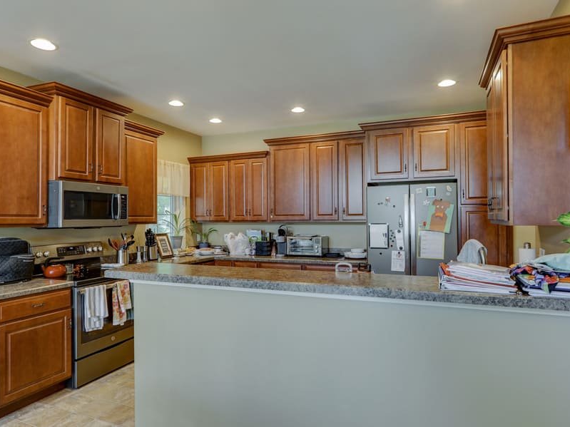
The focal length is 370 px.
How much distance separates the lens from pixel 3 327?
8.24ft

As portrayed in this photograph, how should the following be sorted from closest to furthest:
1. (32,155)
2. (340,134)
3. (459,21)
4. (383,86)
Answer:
(459,21)
(32,155)
(383,86)
(340,134)

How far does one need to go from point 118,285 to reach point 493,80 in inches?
136

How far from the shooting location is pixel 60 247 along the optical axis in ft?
11.1

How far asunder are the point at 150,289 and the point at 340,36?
2.10 meters

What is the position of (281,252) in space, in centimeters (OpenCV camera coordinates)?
(-5, 52, 485)

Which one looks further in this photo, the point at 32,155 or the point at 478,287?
the point at 32,155

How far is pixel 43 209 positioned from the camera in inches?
118

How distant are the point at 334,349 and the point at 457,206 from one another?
2.90 metres

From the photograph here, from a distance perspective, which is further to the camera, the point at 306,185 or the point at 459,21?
the point at 306,185

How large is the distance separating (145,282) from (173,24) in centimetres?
169

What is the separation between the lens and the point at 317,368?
1.54m

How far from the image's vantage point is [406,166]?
4080mm

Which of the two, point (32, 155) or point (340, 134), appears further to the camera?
point (340, 134)

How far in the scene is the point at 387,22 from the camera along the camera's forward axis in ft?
7.98

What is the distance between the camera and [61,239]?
11.3 feet

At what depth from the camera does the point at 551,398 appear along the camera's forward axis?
127 centimetres

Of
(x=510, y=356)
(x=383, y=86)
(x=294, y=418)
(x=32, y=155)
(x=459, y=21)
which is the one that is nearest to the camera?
(x=510, y=356)

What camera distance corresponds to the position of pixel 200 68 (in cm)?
308

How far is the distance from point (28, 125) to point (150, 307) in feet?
6.85

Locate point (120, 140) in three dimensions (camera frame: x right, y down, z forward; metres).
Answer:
(-1.69, -0.75, 3.70)

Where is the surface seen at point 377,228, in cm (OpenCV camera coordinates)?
(102, 16, 406)

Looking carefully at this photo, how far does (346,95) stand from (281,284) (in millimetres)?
2863
